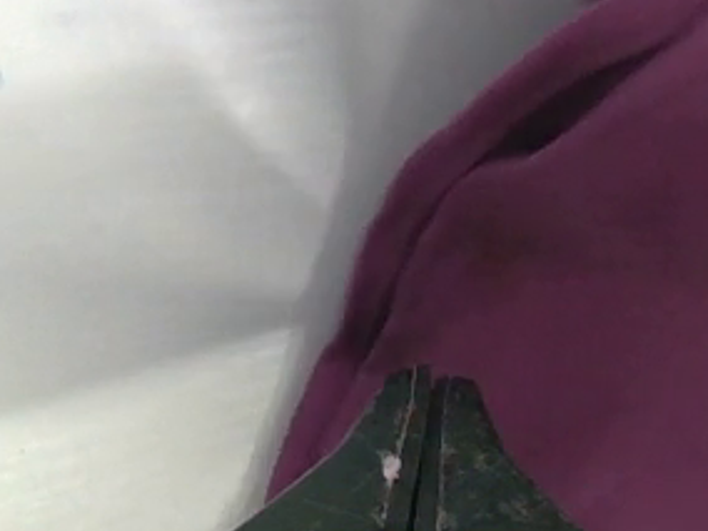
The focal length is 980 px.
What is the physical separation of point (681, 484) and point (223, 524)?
83 mm

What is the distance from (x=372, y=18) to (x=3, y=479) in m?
0.089

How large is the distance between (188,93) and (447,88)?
0.040 meters

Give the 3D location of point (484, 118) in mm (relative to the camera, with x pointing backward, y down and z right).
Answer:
(-139, -21, 19)

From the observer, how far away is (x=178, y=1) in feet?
0.432

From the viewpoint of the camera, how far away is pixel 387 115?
151mm

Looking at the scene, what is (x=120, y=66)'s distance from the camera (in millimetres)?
133

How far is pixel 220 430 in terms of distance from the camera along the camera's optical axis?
165mm

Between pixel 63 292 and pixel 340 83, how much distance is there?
0.164 ft

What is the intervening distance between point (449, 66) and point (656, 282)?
0.049m

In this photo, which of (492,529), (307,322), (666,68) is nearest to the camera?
(492,529)

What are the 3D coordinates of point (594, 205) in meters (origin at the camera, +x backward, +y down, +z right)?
(-0.148, -0.009, 0.037)

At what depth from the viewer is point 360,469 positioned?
0.102 m

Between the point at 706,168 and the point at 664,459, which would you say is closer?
the point at 706,168

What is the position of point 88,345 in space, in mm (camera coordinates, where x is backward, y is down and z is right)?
(-150, 12, -39)

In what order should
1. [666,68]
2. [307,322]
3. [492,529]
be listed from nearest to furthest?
[492,529]
[666,68]
[307,322]

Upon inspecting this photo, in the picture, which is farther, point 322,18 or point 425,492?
point 322,18

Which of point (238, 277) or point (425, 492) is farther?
point (238, 277)

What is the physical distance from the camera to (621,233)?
0.151 m

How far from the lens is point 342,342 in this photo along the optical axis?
157 mm

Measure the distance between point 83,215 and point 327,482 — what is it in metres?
0.061

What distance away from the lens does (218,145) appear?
0.143 metres

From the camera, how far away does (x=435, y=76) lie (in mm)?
150
